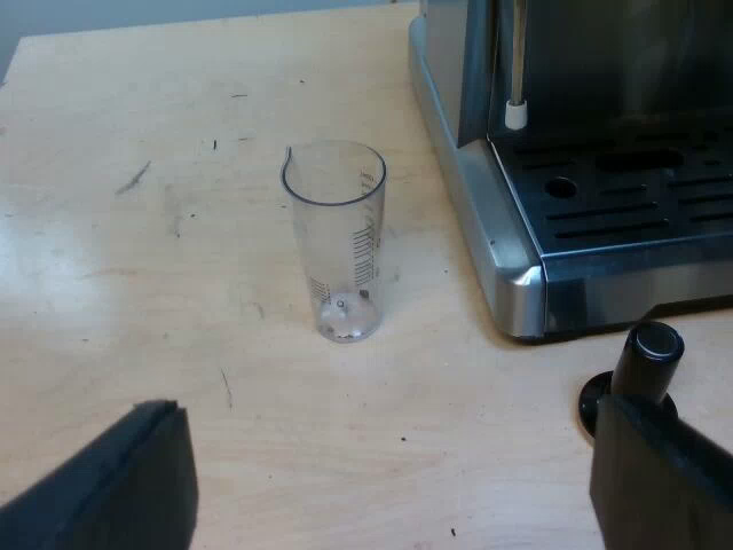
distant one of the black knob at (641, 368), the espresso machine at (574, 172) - the espresso machine
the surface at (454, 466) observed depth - 35 centimetres
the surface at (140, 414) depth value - 11 centimetres
